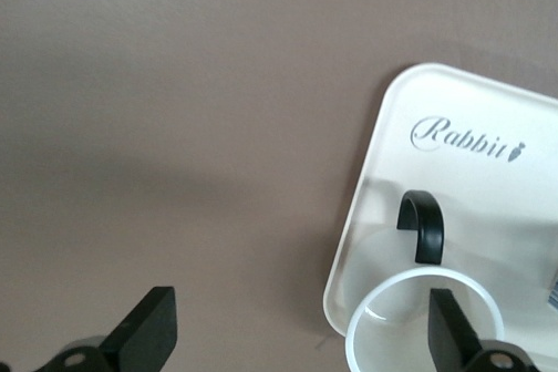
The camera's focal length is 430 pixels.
To reach the tray at (520, 166), does the white cup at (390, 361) need to go left or right, judging by the image?

right

Does the handle lie more than 0.086 meters away from the gripper's fingertips in a direct line?

yes

If the white cup were slid to the tray at (520, 166), which way would it move in the image, down or up?

up

